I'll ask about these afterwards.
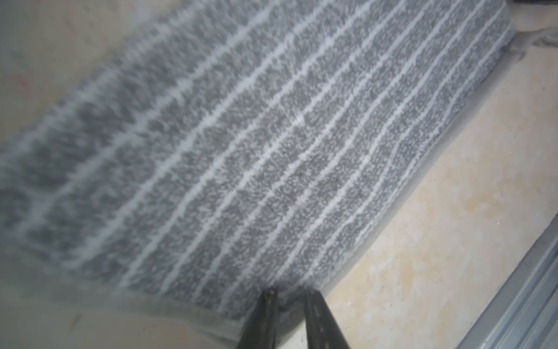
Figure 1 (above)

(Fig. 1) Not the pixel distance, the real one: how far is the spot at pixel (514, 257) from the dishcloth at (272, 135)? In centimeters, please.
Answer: 23.7cm
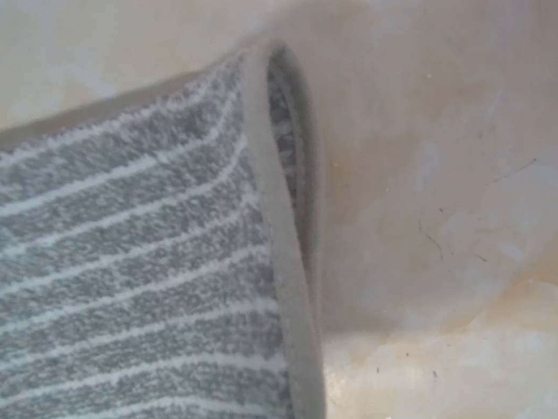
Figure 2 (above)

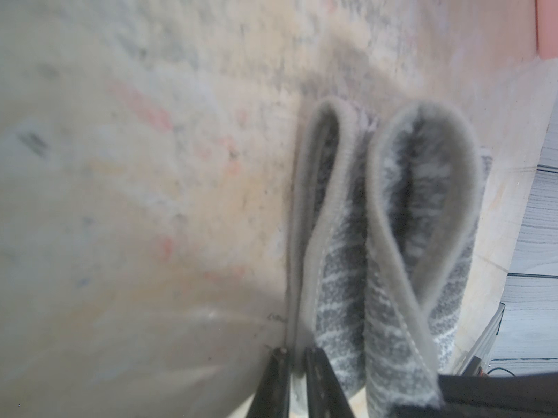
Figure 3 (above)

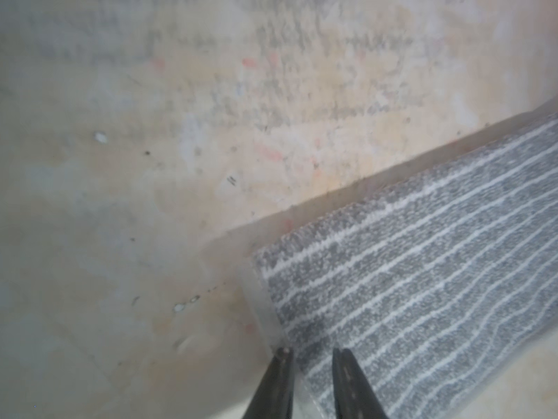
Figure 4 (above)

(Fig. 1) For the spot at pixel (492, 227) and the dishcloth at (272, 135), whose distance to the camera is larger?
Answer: the spot at pixel (492, 227)
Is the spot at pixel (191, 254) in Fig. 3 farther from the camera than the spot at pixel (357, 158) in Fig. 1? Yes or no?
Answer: no
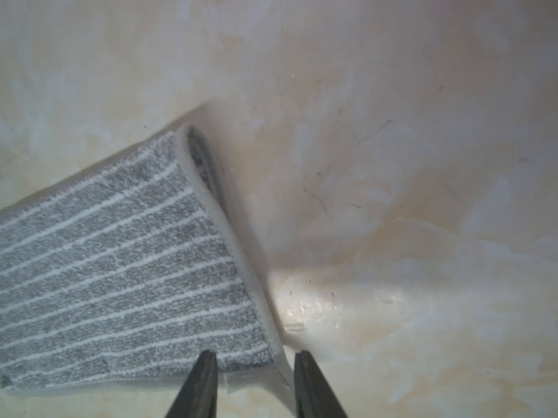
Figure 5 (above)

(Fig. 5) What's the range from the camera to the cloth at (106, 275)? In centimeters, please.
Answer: 13.3cm
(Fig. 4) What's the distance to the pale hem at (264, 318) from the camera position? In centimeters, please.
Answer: 10.1cm
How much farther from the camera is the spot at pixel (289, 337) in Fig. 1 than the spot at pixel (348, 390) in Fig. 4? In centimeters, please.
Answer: 3.7cm
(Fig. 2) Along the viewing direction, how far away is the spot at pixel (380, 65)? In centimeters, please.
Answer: 11.6cm
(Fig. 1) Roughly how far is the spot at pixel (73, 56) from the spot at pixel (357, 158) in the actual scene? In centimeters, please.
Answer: 11.9cm
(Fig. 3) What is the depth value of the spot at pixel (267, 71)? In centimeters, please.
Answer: 6.6cm
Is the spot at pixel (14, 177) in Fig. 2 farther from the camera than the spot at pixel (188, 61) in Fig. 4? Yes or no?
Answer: yes
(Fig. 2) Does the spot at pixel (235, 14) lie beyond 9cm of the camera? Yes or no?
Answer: yes
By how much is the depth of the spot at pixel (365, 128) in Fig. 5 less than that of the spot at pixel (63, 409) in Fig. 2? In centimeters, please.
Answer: 2.9cm
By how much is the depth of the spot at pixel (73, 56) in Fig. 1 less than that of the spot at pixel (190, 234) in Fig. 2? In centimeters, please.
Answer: 5.6cm
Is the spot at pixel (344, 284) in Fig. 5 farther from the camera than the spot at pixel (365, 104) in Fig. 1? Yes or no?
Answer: yes
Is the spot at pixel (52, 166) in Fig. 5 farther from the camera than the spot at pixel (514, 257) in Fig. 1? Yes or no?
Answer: no
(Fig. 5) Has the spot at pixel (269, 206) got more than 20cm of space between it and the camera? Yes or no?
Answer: no
